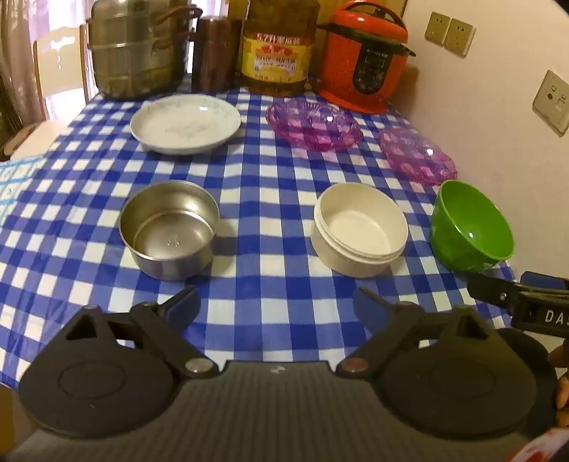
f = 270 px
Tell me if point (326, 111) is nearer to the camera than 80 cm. Yes
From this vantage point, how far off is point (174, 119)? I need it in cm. 46.0 cm
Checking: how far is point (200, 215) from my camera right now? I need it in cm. 31.5 cm
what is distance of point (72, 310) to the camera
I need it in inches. 8.4 in
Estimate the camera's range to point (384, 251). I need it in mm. 320 mm
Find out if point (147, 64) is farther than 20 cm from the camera Yes
